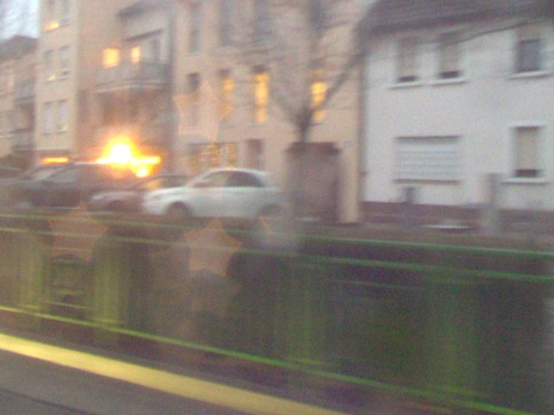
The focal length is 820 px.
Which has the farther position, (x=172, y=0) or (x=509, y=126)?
(x=172, y=0)

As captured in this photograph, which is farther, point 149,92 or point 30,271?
point 149,92

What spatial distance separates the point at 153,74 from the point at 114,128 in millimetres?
3273

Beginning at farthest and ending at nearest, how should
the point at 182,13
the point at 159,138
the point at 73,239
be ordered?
the point at 159,138 > the point at 182,13 > the point at 73,239

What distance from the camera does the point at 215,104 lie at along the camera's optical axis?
3269 cm

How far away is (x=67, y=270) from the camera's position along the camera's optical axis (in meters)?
6.86

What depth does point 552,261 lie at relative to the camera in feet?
15.0

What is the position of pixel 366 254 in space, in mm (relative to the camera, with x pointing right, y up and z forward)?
(525, -267, 4970)

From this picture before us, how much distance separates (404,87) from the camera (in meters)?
26.4

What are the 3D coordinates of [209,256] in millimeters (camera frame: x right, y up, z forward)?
(-495, -339, 5961)

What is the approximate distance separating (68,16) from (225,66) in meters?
13.1

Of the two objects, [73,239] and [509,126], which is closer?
[73,239]

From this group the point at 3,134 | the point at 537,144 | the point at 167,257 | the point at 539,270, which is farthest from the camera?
the point at 3,134

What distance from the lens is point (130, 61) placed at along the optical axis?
1640 inches

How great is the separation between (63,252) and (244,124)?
81.1ft

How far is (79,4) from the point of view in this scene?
40385 mm

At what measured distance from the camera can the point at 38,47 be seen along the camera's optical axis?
147ft

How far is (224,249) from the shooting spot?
5840 mm

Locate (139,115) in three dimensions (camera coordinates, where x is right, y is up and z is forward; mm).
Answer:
(-6801, 4441, 40388)

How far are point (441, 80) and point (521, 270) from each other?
21.6 meters

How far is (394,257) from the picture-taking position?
4898 millimetres

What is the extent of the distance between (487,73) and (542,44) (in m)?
1.75

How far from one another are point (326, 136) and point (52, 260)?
21.8 metres
